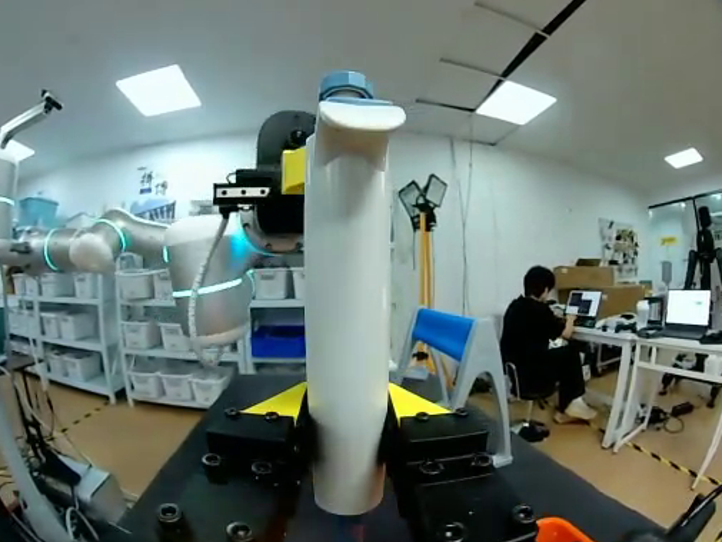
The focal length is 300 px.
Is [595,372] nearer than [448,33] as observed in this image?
No

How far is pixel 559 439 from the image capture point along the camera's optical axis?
4.797 ft

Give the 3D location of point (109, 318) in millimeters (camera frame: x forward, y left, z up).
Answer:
(2102, 2382, -438)

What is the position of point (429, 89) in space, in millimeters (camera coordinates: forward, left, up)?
(2128, -579, 1499)

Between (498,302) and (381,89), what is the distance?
2.360 meters

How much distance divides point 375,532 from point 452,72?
2526mm

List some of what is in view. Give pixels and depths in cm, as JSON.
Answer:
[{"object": "white pipette", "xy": [350, 229], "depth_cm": 7.3}]

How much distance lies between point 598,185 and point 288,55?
14.305ft

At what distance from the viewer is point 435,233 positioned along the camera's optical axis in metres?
2.876

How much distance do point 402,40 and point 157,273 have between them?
98.05 inches

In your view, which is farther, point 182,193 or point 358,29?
point 182,193

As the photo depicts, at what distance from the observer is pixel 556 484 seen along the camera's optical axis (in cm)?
30.9

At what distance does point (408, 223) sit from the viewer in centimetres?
282.7

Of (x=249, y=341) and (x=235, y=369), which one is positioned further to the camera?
(x=235, y=369)

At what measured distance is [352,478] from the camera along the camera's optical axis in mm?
75

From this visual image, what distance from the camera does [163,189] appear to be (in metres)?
2.515

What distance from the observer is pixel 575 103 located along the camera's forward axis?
6.354ft

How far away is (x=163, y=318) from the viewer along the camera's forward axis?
7.835ft
